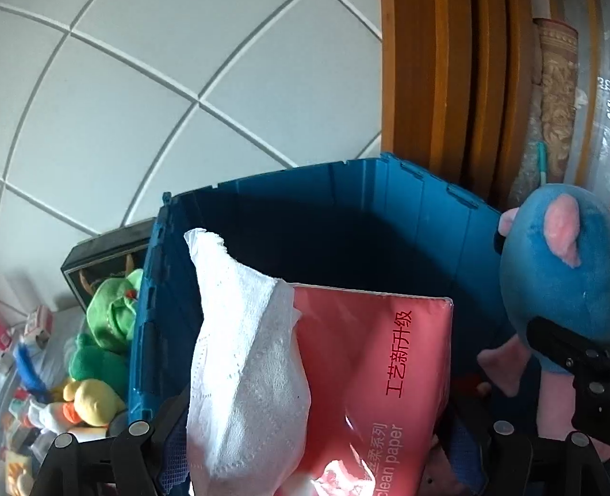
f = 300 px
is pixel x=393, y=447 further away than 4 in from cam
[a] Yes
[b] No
[b]
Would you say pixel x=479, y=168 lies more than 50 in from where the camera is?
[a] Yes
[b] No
[b]
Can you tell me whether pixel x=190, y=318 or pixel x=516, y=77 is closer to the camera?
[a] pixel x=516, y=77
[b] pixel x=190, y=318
[b]
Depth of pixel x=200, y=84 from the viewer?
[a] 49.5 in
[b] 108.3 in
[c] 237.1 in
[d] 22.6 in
[d]
